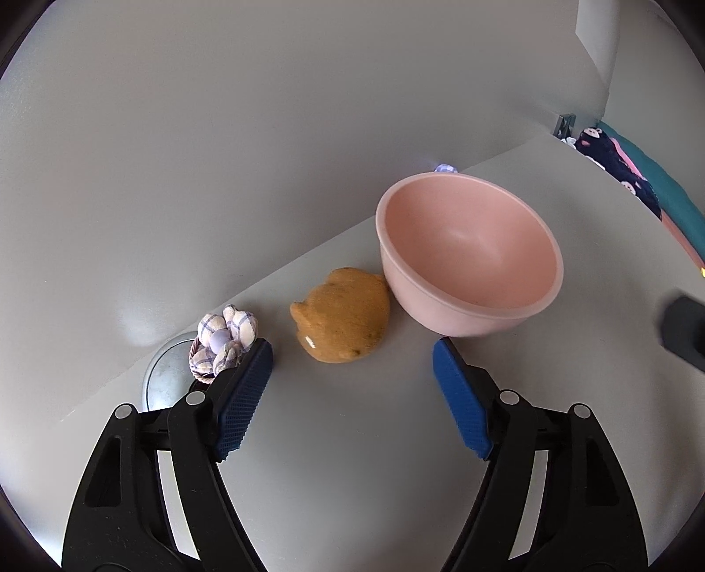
(1) What depth would a depth sensor at the camera report for point 330,399 (mm)?
Solution: 114 millimetres
(2) What depth would a depth sensor at the camera report for point 439,127 (mm)?
Solution: 167 millimetres
(3) What depth would a depth sensor at the camera report for point 537,315 (mm)?
Solution: 137 millimetres
(4) What depth would a depth sensor at the camera report for point 149,187 (mm)?
Solution: 80 millimetres
(5) What depth would a depth sensor at the camera report for point 343,370 (mm)?
Solution: 123 millimetres
